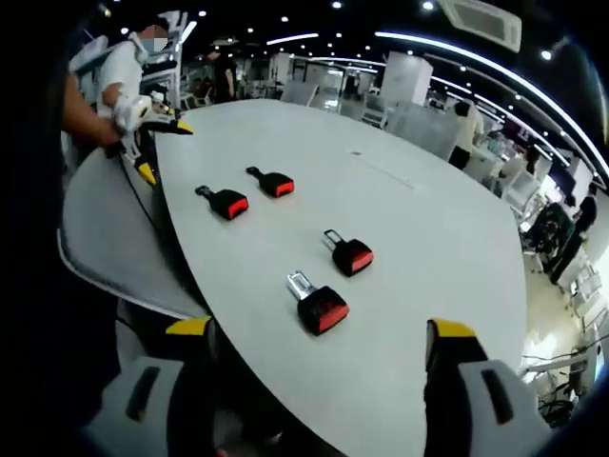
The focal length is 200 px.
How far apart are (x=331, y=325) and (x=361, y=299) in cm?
6.2

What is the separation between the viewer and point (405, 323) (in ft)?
0.772

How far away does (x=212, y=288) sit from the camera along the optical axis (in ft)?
0.786

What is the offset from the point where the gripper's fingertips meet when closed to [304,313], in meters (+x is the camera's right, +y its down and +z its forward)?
(-0.012, 0.032, 0.095)

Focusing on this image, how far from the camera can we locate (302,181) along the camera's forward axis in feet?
1.530

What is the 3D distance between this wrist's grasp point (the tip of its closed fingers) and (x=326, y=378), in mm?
112

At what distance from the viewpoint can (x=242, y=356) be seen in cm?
18.4

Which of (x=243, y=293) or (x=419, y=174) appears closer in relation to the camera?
(x=243, y=293)

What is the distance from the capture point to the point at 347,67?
12.410ft

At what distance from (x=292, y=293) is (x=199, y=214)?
0.778ft

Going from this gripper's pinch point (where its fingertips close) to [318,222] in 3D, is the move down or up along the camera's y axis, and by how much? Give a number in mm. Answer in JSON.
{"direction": "up", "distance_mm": 81}

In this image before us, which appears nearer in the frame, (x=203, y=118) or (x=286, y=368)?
(x=286, y=368)

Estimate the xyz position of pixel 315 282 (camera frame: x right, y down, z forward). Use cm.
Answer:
(0.5, 6.8, 27.2)

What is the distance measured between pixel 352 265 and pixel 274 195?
0.217 metres

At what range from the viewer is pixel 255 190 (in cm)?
41.5

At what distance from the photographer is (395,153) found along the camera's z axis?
75.6 cm

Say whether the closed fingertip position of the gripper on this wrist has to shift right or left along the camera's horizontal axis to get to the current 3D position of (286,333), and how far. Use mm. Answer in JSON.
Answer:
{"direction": "left", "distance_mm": 33}

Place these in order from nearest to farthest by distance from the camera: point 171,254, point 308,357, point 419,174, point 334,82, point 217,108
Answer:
point 308,357, point 171,254, point 419,174, point 217,108, point 334,82

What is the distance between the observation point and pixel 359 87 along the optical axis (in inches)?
157.97

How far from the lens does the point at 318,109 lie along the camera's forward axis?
1.336 metres

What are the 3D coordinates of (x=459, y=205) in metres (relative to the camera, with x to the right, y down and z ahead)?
(0.475, -0.089, 0.518)

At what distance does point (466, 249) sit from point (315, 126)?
845 millimetres

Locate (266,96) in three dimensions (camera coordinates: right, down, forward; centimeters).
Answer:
(-115.8, -351.9, 425.2)

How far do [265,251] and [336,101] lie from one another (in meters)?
5.295

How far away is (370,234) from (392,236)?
0.153 feet

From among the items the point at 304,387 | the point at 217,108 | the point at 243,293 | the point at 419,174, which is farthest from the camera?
the point at 217,108
